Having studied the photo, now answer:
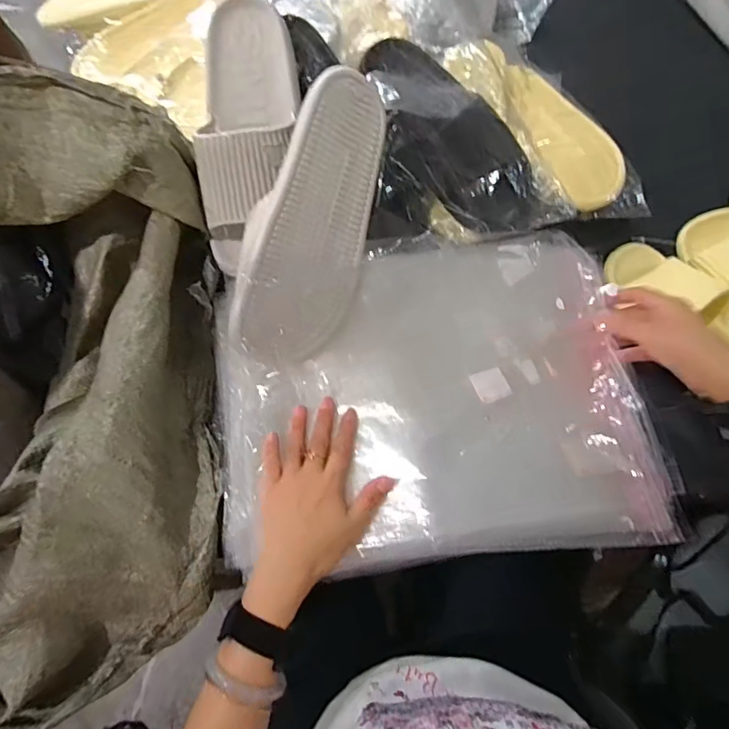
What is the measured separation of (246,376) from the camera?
0.463 m

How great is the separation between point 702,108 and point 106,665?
110.4cm

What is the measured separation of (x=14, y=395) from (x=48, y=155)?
27.2 centimetres

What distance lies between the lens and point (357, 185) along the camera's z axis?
1.589ft

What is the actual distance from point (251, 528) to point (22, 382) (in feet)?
1.058

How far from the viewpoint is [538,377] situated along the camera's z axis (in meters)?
0.495

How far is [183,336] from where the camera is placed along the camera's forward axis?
19.79 inches

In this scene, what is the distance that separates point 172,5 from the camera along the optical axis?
627 mm

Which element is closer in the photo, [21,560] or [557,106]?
[21,560]

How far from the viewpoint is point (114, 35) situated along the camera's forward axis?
63.6cm

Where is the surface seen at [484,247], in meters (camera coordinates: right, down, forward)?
(0.134, -0.131, 0.540)

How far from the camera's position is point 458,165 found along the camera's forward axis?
0.512 meters

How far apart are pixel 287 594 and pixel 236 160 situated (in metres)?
0.396

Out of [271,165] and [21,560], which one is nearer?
[21,560]

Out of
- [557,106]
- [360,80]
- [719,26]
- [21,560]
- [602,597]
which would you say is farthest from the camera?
[719,26]

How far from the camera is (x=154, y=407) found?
429 millimetres

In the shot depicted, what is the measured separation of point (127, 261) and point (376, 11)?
433 mm

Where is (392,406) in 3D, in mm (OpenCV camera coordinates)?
(27, 42, 478)

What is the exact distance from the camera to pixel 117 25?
25.18 inches

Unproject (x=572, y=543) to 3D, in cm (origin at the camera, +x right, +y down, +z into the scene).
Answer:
(18.4, 15.8, 42.6)

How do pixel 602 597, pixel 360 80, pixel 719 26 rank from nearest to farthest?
pixel 360 80
pixel 602 597
pixel 719 26

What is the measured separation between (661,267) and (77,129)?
0.655m

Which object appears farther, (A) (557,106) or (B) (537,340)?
(A) (557,106)
